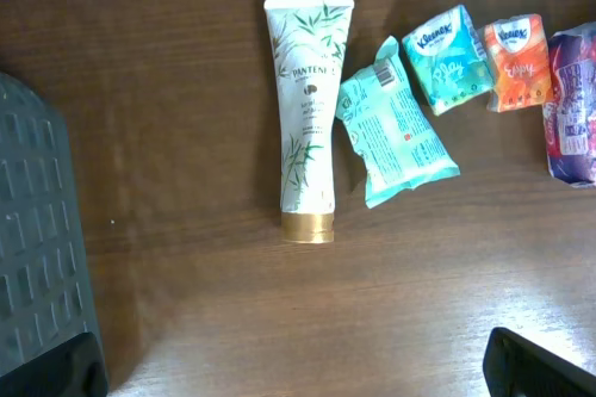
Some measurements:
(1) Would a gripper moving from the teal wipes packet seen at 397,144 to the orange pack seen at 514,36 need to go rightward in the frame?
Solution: yes
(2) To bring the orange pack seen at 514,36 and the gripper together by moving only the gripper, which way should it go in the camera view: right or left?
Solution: right
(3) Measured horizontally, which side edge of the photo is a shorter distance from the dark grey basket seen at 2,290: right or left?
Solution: left
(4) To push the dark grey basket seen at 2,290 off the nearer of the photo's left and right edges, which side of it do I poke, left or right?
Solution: right
